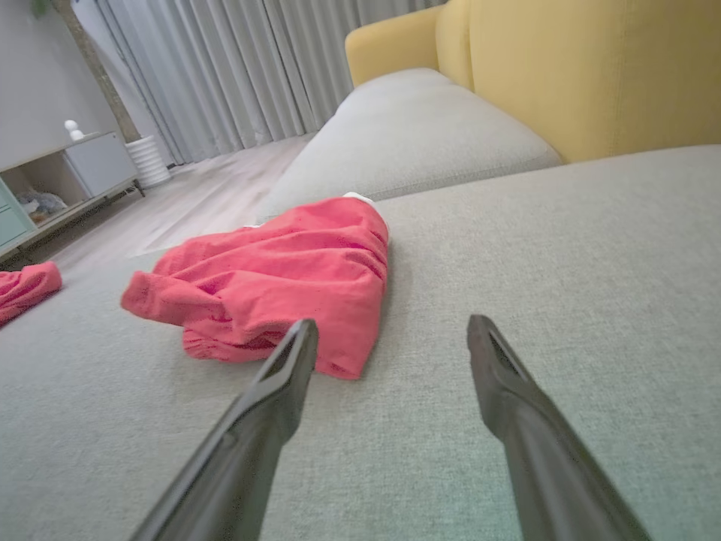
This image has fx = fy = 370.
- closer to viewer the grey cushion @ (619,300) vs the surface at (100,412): grey cushion @ (619,300)
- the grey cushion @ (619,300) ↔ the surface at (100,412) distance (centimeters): 33
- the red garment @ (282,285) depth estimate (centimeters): 21
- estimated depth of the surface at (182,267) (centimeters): 27
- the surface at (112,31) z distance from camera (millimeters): 3486
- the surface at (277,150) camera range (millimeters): 3315
